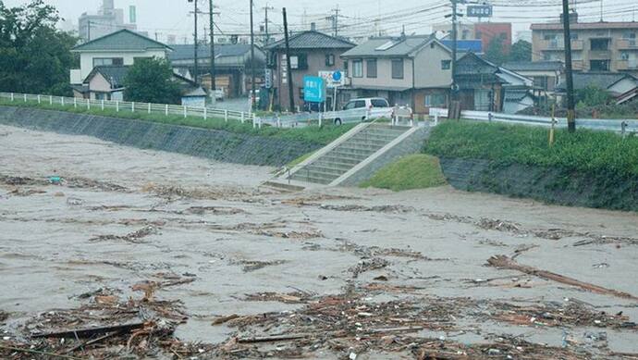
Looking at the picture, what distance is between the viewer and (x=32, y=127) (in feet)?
200

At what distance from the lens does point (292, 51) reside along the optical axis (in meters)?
60.0

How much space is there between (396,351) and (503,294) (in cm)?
413

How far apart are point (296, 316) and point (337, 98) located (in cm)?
4213

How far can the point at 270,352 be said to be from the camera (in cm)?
1298

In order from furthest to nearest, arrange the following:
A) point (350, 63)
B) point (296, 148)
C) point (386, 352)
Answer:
point (350, 63), point (296, 148), point (386, 352)

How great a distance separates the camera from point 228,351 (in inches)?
514

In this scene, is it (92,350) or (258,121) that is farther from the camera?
(258,121)

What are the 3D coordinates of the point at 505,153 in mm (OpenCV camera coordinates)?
(5888, -847, 30516)

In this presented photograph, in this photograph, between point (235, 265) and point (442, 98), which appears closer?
point (235, 265)

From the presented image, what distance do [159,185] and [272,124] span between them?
9.47 meters

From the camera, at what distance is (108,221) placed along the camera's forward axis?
25422 mm

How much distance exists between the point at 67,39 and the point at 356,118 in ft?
136

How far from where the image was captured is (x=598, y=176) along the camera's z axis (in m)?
26.9

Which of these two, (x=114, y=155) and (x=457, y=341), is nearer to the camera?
(x=457, y=341)

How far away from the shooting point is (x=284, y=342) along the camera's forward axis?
13.4 metres

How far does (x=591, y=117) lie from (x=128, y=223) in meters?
20.4

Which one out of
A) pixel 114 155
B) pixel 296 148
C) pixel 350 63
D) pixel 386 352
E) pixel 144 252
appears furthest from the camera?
pixel 350 63

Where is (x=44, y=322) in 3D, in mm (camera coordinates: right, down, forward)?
(-4135, 2147, 14562)

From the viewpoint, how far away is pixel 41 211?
27.2 metres

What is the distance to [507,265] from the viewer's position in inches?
757

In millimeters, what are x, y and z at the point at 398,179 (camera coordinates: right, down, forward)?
(2638, -30, 31844)

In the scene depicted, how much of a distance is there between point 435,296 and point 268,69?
45785 mm
